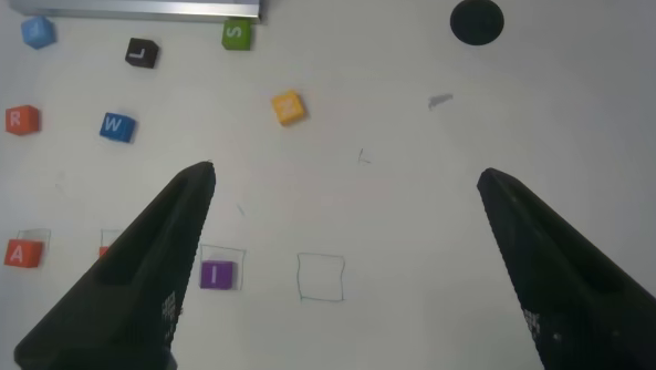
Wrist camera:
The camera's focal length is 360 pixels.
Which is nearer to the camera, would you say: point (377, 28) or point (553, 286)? Point (553, 286)
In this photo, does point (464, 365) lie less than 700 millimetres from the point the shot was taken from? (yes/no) Yes
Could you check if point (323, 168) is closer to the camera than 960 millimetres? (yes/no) Yes
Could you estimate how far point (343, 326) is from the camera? 373 millimetres
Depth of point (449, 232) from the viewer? 381 millimetres
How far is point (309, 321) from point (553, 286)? 321 millimetres
